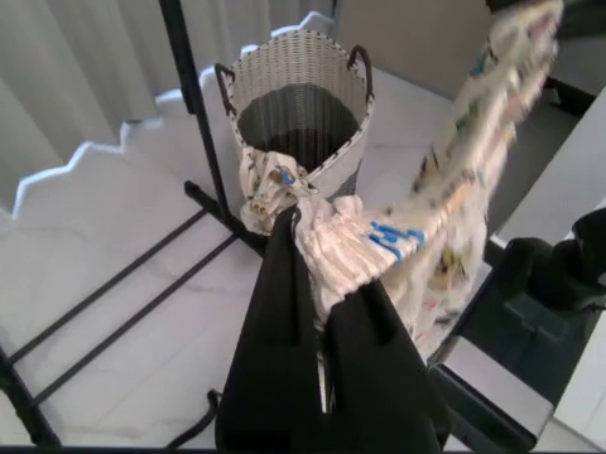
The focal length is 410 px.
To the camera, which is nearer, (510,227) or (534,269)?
(534,269)

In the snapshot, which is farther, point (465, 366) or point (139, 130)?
point (139, 130)

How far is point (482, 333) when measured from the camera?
570mm

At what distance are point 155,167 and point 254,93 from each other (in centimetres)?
50.7

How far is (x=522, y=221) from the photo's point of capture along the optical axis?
3.333ft

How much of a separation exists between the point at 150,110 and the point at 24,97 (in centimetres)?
42.5

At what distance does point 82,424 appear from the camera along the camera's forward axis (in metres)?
0.931

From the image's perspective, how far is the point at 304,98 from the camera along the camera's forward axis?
121.1cm

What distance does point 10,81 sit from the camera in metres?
1.090

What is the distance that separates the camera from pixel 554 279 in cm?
56.9

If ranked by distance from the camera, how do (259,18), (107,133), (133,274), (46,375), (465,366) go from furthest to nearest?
(259,18) > (107,133) > (133,274) > (46,375) > (465,366)

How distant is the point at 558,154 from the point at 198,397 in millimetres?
956

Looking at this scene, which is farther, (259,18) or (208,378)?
(259,18)

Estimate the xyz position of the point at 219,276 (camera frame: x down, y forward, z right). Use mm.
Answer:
(144, 1162, -242)

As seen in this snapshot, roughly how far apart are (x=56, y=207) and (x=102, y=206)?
15.9cm

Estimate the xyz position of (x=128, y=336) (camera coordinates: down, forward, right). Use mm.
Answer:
(293, 1058, -467)

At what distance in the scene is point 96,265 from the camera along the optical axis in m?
1.179

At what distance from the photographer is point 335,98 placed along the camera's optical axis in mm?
1120

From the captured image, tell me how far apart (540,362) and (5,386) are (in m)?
1.112

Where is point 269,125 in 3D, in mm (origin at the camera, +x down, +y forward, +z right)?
(-302, 1218, -101)

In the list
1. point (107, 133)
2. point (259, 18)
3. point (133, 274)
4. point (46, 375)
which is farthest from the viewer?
point (259, 18)

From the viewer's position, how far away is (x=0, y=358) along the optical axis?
3.257ft

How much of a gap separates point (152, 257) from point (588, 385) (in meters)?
1.161
